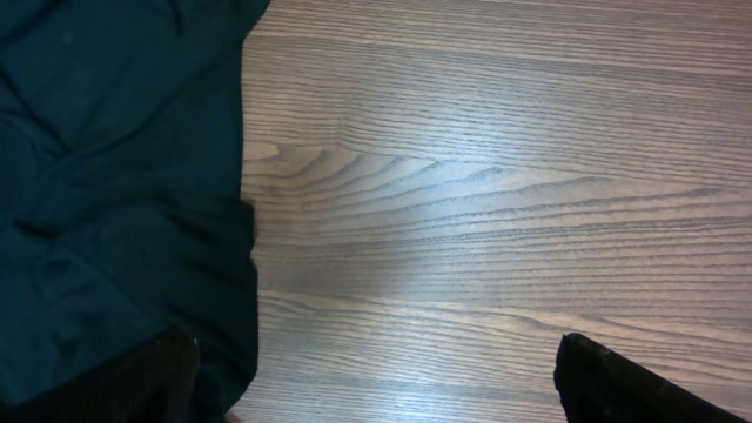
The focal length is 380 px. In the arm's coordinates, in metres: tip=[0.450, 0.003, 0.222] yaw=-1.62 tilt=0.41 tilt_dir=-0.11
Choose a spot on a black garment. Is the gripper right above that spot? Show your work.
Black garment: at (126, 223)
Going straight down, the gripper lands at: (369, 239)
Offset right in the picture ~ -0.191 m
Offset up in the picture ~ 0.014 m
Picture right, in the arm's axes = (cos(yaw), sin(yaw)) = (cos(-1.62), sin(-1.62)) = (-0.049, -0.999)
Picture up, in the arm's axes = (-sin(yaw), cos(yaw)) = (0.999, -0.049)
Move = offset right * picture right + offset up * picture up = -0.191 * (-0.049, -0.999) + 0.014 * (0.999, -0.049) = (0.023, 0.190) m
Goal = tip + move = (0.450, 0.003) + (0.023, 0.190) = (0.473, 0.193) m
Distance to move = sqrt(0.023**2 + 0.190**2) = 0.191 m
Lined up (within 0.02 m)? 0.191 >= 0.02, so no
